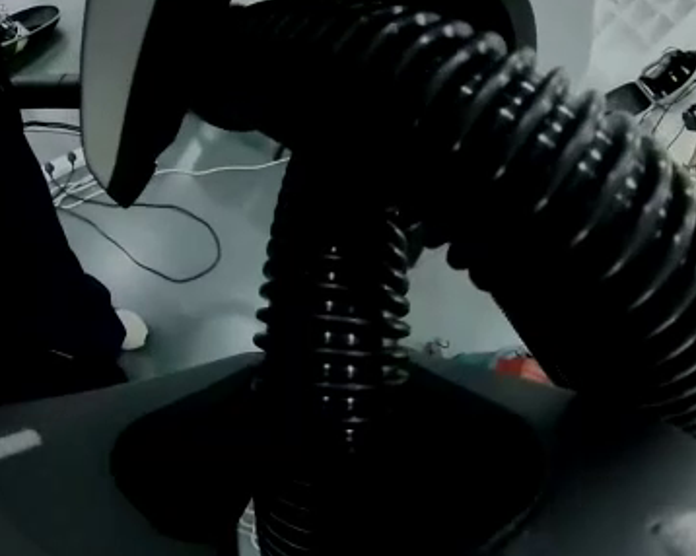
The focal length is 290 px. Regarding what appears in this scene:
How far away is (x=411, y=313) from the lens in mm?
1159

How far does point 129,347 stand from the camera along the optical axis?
0.737m

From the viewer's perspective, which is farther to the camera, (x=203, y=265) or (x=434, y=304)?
(x=434, y=304)

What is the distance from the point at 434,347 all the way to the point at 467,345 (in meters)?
0.243

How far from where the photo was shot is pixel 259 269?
96.1 centimetres

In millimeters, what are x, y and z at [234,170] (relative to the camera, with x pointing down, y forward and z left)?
(-388, 990, 426)

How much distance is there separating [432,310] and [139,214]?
1.142 meters

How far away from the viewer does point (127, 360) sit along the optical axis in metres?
0.740

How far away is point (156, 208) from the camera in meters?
0.846

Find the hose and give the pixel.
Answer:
(327, 280)

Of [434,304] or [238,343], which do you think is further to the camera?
[434,304]

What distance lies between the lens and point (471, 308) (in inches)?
51.20

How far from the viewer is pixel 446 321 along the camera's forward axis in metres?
1.222

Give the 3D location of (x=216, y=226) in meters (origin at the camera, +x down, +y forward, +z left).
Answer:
(-0.161, 0.927, 0.443)

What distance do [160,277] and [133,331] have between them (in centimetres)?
18.2

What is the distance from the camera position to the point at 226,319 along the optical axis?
0.885 meters

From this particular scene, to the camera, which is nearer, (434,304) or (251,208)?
(251,208)

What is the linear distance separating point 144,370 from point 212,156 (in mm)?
761
